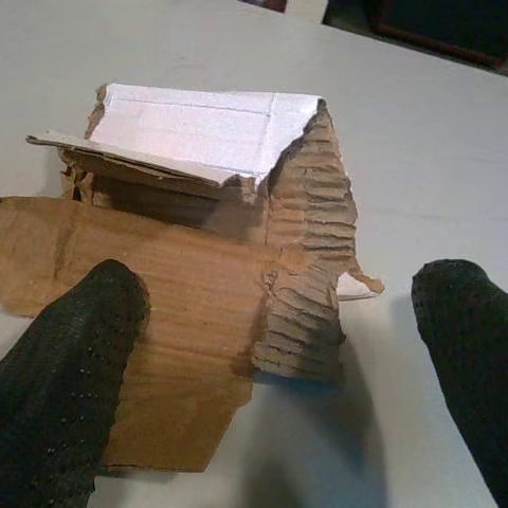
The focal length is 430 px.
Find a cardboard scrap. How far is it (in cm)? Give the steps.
Position in the image: (271, 320)
Edge pixels: (123, 468), (174, 225)
Apparent size = sqrt((174 - 123)^2 + (468 - 225)^2) = 248 px
Actual size: about 6.0 cm
Distance from the camera = focal length * actual size / apparent size = 430 * 6.0 / 248 = 10.4 cm
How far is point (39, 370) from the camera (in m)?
0.061
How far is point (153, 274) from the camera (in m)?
0.111
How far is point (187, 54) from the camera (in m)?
0.220
